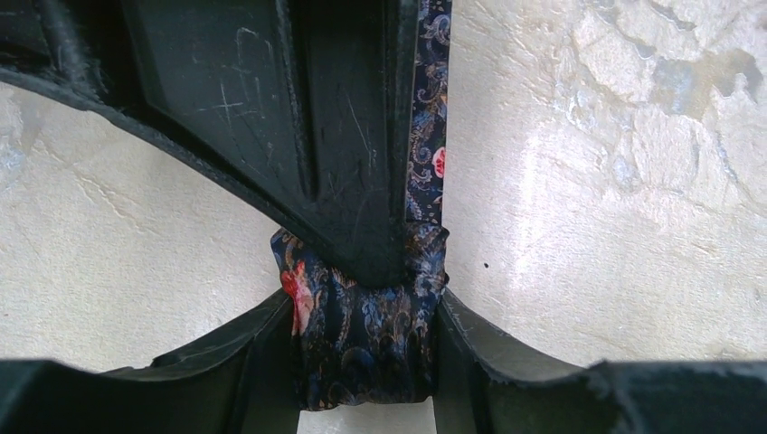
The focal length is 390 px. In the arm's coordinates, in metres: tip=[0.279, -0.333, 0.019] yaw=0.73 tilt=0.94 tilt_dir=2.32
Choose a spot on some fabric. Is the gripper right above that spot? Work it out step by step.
Fabric: pixel (363, 344)
Spot straight below the gripper: (369, 282)
Offset right in the image ~ 0.000 m
Offset up in the image ~ -0.015 m
Image right, in the arm's axes = (cos(yaw), sin(yaw)) = (cos(0.73), sin(0.73)) = (0.745, 0.667)
Image up, in the arm's axes = (-sin(yaw), cos(yaw)) = (-0.667, 0.745)
Move = offset right * image right + offset up * image up = 0.000 * (0.745, 0.667) + (-0.015) * (-0.667, 0.745) = (0.010, -0.011) m
Goal = tip + move = (0.279, -0.333) + (0.010, -0.011) = (0.289, -0.344) m
Distance to move = sqrt(0.010**2 + (-0.011)**2) = 0.015 m
Lined up (within 0.02 m)? 0.015 < 0.02, so yes
